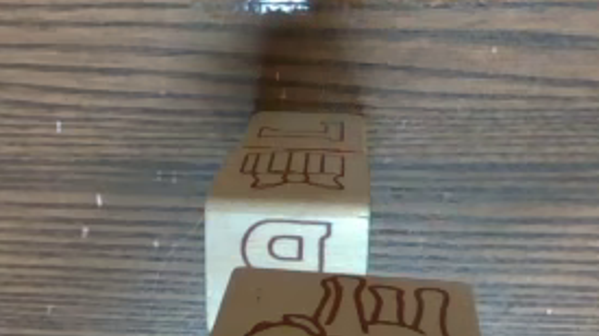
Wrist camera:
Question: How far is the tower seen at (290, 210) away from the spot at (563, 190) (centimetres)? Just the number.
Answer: 9.3

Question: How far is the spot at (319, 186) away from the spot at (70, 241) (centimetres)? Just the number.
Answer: 9.7

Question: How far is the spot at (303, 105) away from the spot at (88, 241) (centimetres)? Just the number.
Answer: 7.3

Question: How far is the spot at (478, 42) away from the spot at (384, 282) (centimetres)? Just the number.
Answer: 10.1

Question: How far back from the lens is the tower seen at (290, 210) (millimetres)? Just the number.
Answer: 128

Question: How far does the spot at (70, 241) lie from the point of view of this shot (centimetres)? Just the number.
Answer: 20.2

